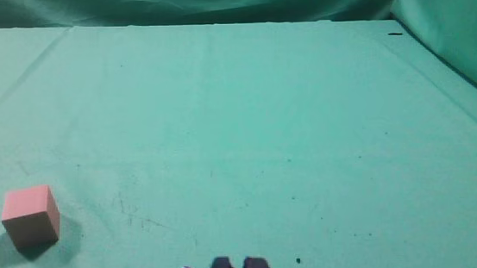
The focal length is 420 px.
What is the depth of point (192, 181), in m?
0.36
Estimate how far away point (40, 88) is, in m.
0.51
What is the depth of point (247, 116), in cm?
44.2
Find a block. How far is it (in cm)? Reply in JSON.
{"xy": [29, 212], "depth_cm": 29.4}
